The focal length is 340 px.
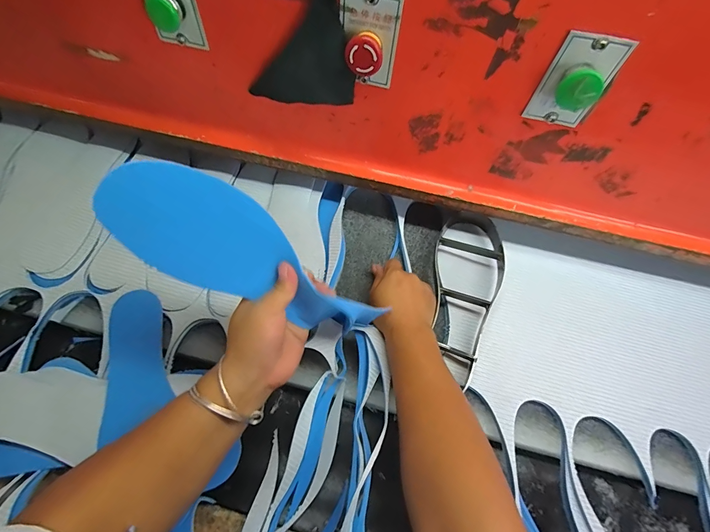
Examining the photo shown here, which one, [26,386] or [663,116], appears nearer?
[663,116]

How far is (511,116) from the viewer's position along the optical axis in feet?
1.266

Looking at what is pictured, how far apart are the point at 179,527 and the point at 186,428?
127 mm

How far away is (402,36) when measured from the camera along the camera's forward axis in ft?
1.111

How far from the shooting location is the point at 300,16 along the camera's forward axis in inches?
13.44

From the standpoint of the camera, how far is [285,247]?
1.085 feet

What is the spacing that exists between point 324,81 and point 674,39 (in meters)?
0.321

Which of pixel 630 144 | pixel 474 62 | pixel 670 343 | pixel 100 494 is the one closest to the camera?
pixel 100 494

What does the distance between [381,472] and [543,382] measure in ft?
0.780

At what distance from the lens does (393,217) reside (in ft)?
1.843

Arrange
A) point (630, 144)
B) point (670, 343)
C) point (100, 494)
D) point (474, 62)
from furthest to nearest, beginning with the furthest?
point (670, 343) > point (630, 144) > point (474, 62) > point (100, 494)

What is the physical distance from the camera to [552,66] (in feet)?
1.089

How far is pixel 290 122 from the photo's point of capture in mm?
461

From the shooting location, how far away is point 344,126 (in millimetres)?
443

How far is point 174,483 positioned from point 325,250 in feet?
0.992

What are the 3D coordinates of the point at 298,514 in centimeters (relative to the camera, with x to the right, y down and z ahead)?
(-6.2, 27.2, 37.5)

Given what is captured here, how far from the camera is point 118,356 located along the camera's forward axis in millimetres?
427

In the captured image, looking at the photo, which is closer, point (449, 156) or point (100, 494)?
point (100, 494)

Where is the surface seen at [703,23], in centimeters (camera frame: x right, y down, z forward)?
(28.9, -20.1, 28.4)

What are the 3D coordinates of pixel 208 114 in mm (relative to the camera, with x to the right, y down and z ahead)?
(-203, -210, 475)

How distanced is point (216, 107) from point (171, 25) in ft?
0.342

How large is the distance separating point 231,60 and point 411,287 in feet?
1.153
